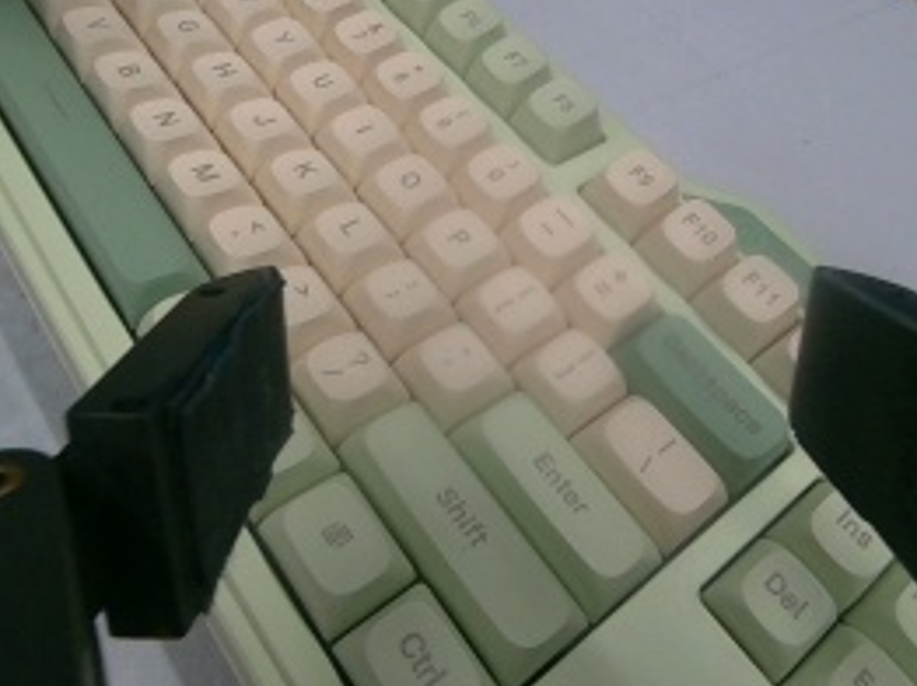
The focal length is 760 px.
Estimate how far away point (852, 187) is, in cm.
26.0
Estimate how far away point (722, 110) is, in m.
0.27
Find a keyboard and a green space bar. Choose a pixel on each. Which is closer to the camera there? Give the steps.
Keyboard: pixel (232, 92), depth ≈ 18.0 cm
Green space bar: pixel (134, 250), depth ≈ 15.0 cm
Comparison: 15.0 < 18.0
Closer: green space bar
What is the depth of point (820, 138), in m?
0.27
